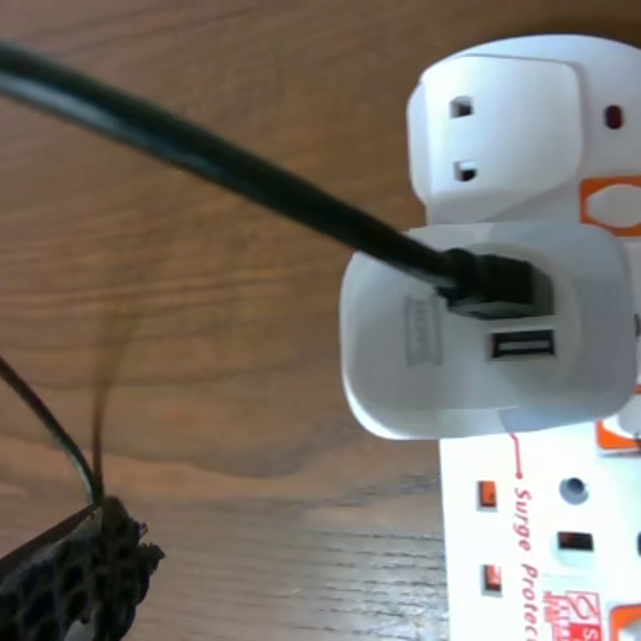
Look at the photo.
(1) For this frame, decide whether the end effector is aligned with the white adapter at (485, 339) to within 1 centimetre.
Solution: No
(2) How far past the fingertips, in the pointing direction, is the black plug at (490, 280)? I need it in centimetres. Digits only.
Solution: 1.4
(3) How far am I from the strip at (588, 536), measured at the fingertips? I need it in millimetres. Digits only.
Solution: 73
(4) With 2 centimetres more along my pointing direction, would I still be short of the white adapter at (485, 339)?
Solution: Yes
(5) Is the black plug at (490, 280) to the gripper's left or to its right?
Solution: right
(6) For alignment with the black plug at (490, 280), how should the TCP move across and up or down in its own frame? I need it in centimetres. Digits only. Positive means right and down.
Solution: (1.4, -3.8)
